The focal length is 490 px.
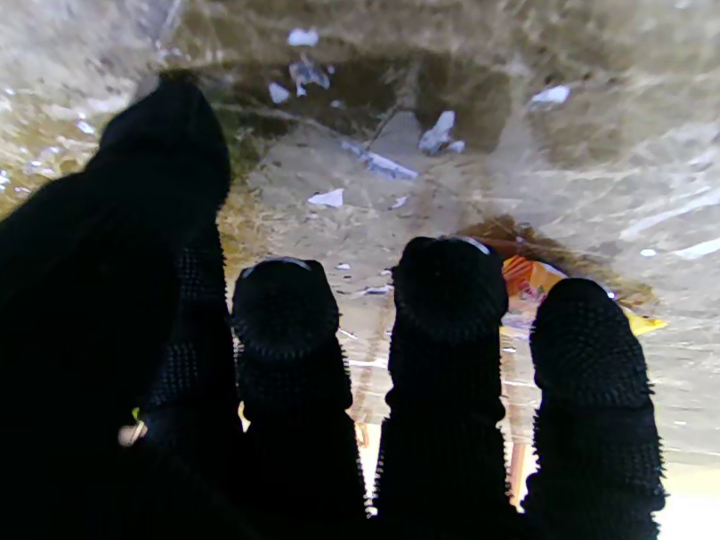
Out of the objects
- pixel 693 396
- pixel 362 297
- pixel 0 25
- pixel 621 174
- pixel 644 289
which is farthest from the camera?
pixel 693 396

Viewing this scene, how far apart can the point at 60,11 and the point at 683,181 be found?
116 millimetres

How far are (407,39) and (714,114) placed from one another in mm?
51

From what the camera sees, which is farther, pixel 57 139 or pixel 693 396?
pixel 693 396

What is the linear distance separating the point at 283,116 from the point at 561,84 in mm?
48

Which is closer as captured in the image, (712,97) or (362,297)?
(712,97)

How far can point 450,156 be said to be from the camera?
10.0 centimetres

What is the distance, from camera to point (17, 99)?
0.309 feet

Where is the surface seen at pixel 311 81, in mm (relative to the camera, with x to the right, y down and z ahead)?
(-9, -33, 85)

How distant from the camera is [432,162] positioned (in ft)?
0.335

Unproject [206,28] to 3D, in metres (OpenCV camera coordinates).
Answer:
(-0.025, -0.039, 0.076)

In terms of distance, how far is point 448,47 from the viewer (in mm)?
76

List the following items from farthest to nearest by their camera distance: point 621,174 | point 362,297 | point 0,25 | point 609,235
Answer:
point 362,297 > point 609,235 > point 621,174 > point 0,25

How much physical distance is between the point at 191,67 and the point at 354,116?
0.101 ft

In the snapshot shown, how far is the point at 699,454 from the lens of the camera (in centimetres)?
37.5

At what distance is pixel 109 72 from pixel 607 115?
88mm

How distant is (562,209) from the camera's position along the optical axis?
113mm

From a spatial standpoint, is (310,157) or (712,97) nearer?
(712,97)

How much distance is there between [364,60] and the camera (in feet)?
0.262

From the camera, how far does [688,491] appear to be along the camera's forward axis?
0.474 metres

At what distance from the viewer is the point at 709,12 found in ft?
0.226

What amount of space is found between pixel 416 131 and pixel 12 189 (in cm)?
11.8

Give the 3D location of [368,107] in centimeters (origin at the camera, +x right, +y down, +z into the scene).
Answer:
(0.1, -2.9, 8.9)
